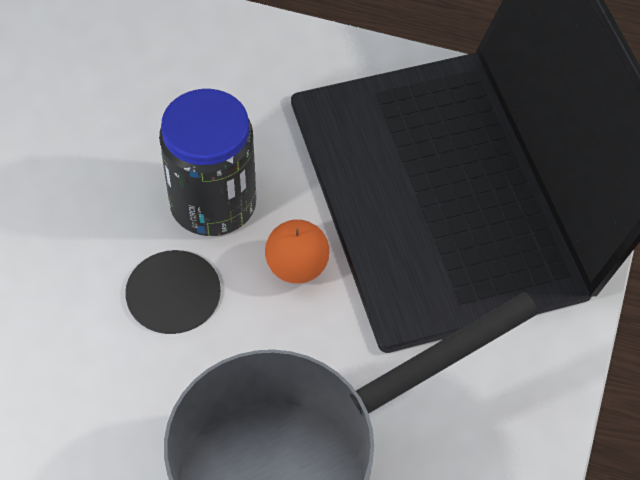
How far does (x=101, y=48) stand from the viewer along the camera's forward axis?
1.39 m

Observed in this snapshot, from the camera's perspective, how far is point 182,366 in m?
1.19

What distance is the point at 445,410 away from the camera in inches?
45.99

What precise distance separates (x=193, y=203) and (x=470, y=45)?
1.29 metres

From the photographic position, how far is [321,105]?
1.34 metres

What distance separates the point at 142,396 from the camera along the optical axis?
3.846ft

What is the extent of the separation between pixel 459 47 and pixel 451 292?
1.25 metres

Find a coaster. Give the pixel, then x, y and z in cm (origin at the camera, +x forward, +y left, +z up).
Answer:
(173,292), at (122.7, 13.9, -5.0)

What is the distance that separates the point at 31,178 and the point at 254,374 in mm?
344

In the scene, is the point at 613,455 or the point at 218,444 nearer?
the point at 218,444

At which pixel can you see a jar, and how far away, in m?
[208,161], 1.161 m

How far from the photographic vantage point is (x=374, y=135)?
1.32 meters

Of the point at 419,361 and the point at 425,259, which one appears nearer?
the point at 419,361

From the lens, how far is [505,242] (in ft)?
4.10

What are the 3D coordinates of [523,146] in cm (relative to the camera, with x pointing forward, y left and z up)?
(130.9, -20.5, 9.4)

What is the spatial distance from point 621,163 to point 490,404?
0.808 ft

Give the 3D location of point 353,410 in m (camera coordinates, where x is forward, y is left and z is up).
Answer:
(1.092, -0.028, -0.144)

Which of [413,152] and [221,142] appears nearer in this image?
[221,142]

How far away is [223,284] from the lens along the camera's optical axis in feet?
4.06
